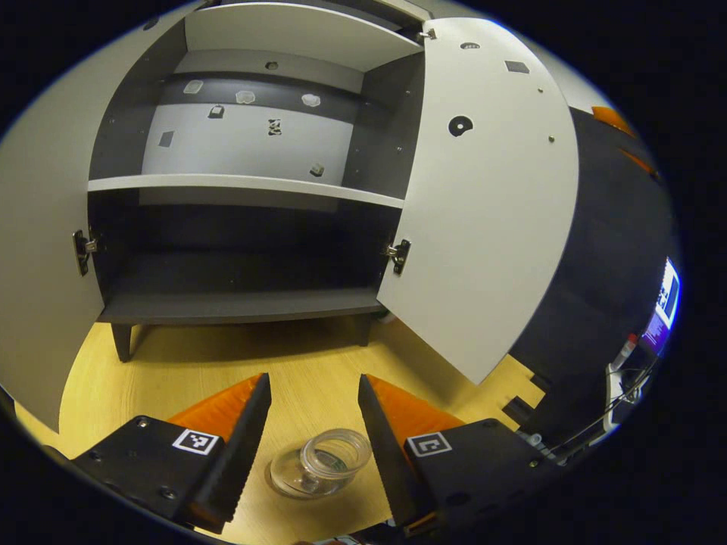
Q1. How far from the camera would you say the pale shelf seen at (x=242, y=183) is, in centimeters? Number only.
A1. 22.4

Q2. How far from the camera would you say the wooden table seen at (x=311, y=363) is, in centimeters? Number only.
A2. 40.1

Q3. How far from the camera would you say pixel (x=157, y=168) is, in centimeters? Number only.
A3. 33.0

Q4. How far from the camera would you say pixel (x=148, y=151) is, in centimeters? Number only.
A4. 29.7

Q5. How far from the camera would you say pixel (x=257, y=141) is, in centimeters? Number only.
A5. 42.1

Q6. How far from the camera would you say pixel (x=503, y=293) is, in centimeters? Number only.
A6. 24.9

